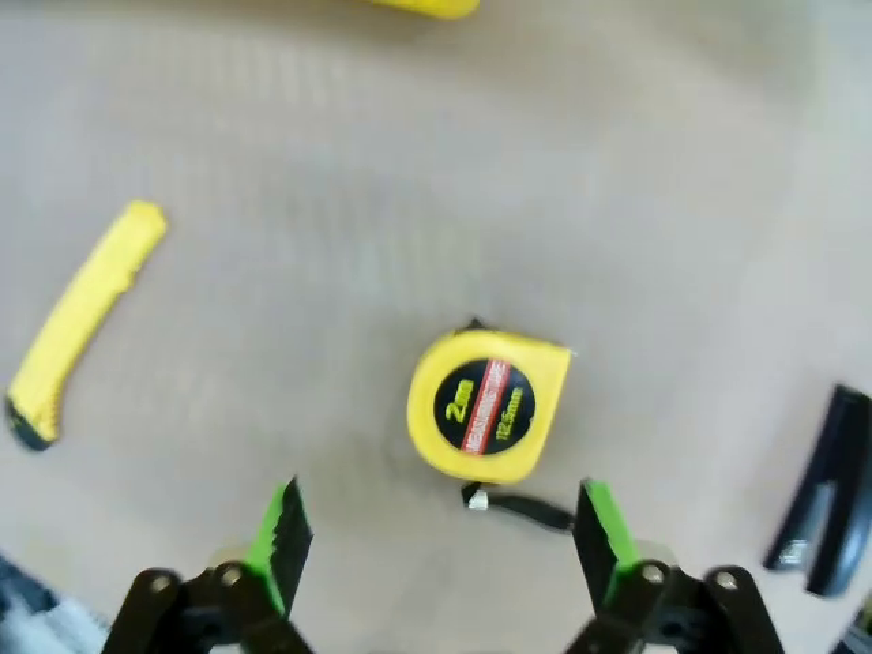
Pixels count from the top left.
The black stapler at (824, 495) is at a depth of 21.0 cm.
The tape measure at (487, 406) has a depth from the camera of 18.7 cm.
